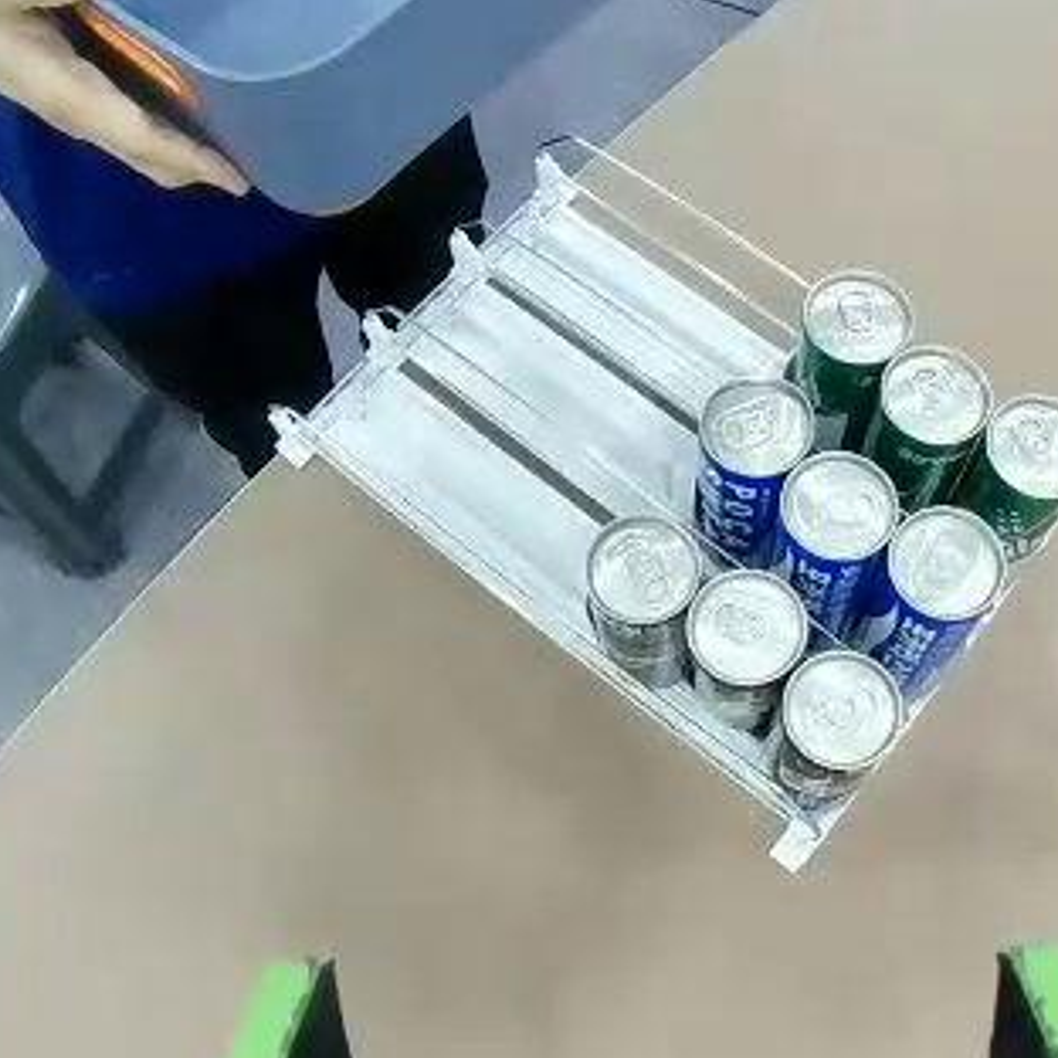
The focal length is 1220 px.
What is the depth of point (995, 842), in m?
0.615
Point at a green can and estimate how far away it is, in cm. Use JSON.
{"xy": [934, 398], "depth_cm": 53.9}
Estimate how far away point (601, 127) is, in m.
1.893
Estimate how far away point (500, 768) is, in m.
0.632
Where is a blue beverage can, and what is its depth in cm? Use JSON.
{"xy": [944, 554], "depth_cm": 51.3}
